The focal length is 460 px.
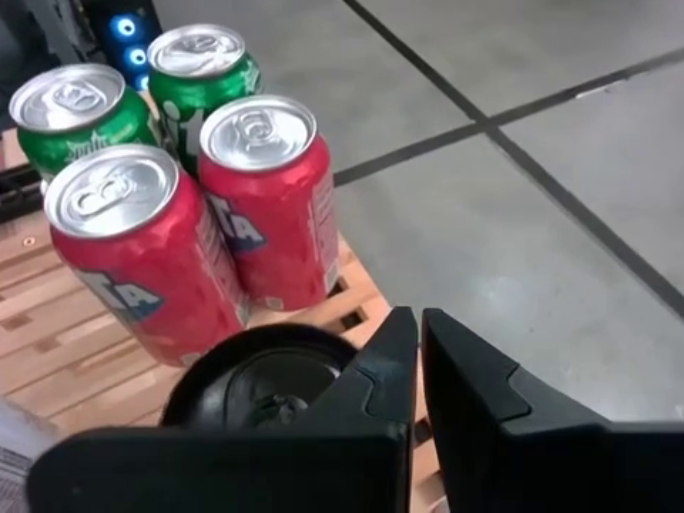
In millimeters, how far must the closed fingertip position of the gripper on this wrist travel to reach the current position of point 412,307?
1380

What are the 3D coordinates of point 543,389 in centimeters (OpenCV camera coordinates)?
(2.9, 1.9, 6.5)

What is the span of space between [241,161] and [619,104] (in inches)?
91.10

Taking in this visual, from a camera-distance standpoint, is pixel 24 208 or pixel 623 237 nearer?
pixel 24 208

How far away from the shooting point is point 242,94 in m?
0.27

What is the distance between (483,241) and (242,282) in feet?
4.70

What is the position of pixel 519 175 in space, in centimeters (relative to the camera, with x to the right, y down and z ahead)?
(70.5, -31.9, 177.5)

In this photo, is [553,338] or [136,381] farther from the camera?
[553,338]

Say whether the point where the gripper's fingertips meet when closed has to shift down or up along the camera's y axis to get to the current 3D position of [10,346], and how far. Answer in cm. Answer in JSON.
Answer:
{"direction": "down", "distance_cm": 3.8}

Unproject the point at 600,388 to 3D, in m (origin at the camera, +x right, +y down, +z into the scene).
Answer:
(0.744, 0.379, 1.266)

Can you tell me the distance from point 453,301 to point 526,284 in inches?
10.07

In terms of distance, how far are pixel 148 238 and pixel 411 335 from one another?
5.66 inches

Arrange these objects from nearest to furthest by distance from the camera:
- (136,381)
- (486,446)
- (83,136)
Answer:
(486,446), (83,136), (136,381)

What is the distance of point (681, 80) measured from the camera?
6.807 ft

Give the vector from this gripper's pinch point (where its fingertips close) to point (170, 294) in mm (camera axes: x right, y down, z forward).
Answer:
(-98, 0, 111)

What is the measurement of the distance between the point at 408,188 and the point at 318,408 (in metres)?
1.75

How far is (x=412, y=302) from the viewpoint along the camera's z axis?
1.47m

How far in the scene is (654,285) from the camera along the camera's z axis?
4.728 ft

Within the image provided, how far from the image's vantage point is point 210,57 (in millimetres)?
259

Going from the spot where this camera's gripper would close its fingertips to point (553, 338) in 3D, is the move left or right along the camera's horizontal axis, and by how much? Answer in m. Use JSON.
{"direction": "right", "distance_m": 0.629}

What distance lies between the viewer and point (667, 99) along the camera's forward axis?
2.00 meters

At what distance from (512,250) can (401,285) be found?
419 millimetres

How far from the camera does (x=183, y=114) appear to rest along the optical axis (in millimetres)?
264

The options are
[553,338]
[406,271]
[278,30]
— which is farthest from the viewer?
[278,30]

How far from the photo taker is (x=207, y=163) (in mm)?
217

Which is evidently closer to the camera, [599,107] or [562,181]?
[562,181]

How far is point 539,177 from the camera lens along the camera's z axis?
176.4 cm
